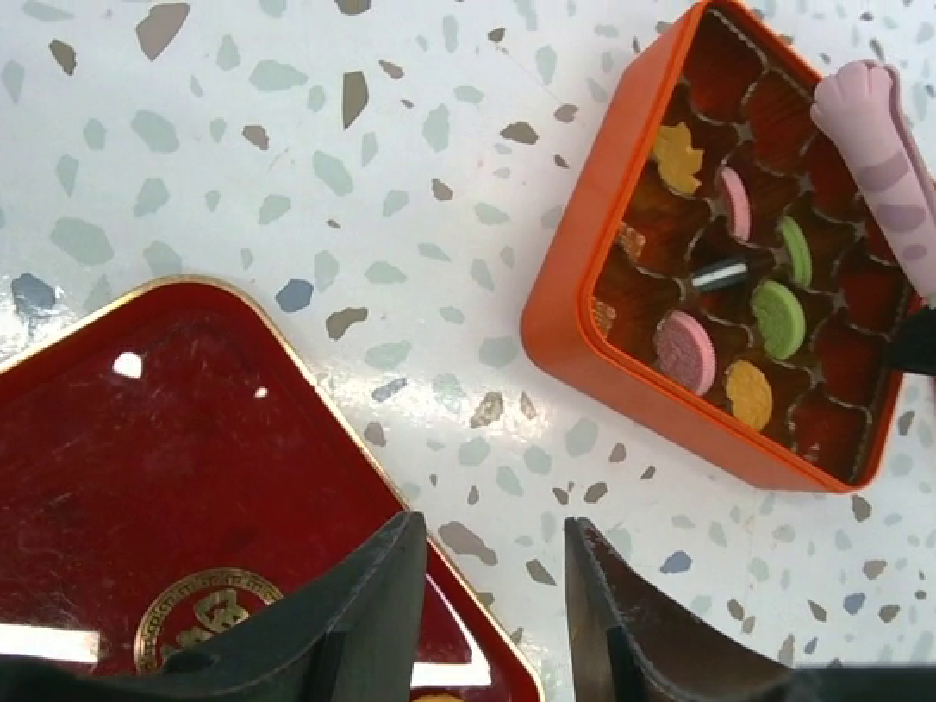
- If you faced the camera, which of your ears, left or right, would be farther from the red tray located at 166,473? Format: JSON
- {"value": "left"}
- The orange box located at 721,76 gets reached by a sideways scan starting at the image centre if the scan goes which way, left or right? Format: JSON
- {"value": "right"}
